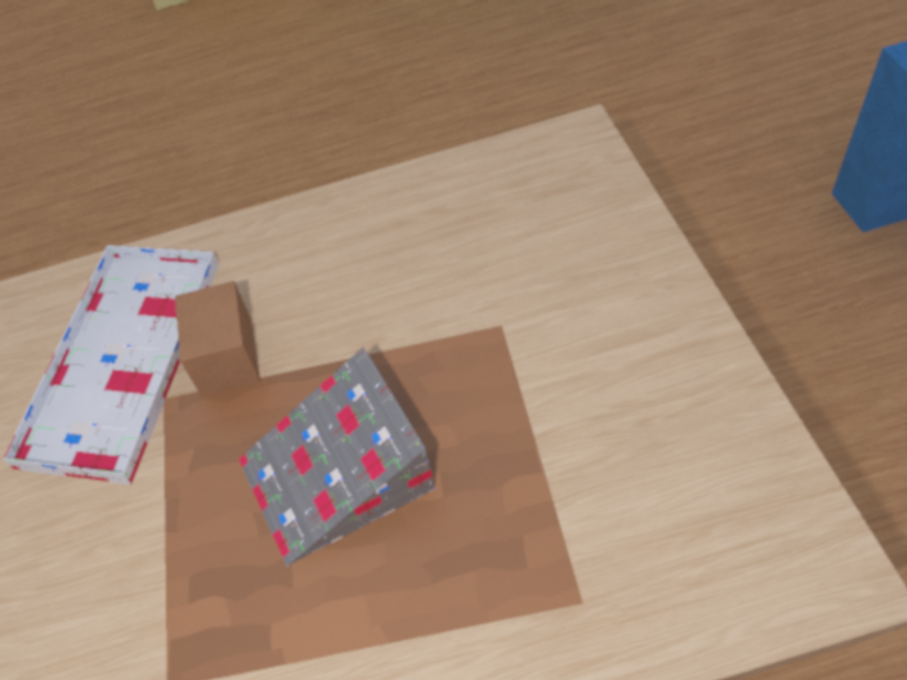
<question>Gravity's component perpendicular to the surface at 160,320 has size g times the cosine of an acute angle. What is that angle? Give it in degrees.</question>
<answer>0</answer>
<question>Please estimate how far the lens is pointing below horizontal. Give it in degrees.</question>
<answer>54</answer>
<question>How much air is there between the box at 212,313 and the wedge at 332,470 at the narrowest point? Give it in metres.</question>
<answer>0.087</answer>
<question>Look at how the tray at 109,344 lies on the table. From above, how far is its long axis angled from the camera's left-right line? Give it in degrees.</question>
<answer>81</answer>
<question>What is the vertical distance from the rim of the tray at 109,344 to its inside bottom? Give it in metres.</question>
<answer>0.024</answer>
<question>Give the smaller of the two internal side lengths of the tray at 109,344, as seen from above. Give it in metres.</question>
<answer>0.157</answer>
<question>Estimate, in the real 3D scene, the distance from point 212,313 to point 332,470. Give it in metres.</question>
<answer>0.255</answer>
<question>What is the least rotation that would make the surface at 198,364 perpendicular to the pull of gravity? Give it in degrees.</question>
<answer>89</answer>
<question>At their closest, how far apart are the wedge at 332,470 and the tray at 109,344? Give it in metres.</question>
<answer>0.120</answer>
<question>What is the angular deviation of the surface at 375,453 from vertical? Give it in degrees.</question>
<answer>63</answer>
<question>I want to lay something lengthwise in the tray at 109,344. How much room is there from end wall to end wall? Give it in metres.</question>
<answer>0.336</answer>
